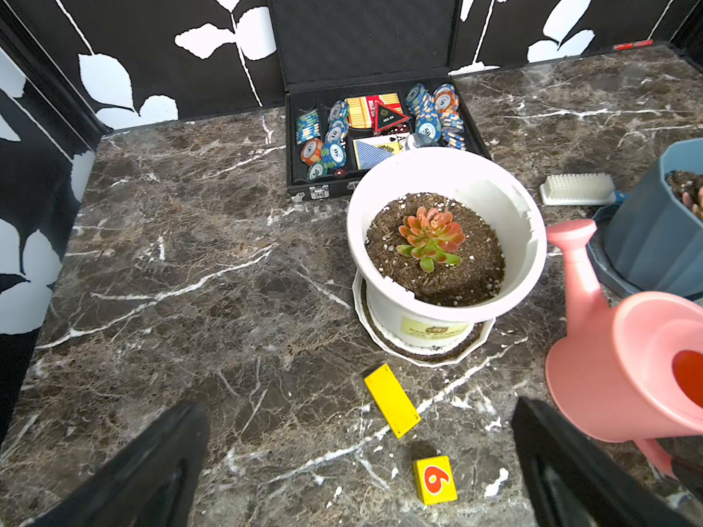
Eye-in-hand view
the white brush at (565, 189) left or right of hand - right
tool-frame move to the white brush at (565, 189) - right: 278 mm; down: 59 mm; forward: 346 mm
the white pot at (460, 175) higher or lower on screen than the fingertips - higher
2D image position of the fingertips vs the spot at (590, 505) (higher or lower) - higher
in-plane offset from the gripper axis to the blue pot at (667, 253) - right: 307 mm; down: 74 mm
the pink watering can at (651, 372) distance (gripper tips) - 248 mm
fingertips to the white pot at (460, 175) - 270 mm
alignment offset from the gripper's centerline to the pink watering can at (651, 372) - right: 207 mm; down: 97 mm
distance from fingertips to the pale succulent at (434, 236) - 219 mm
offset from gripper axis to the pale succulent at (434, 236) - right: 71 mm; down: 50 mm
